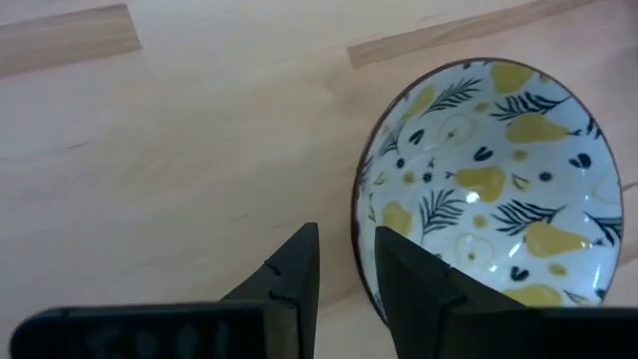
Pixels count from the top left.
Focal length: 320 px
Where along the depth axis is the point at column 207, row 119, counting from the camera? 153 mm
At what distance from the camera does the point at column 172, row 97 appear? 150 mm
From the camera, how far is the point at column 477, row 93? 139 mm
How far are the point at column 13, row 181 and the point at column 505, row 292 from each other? 226 mm
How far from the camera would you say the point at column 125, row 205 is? 144 mm
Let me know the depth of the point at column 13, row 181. 135 mm
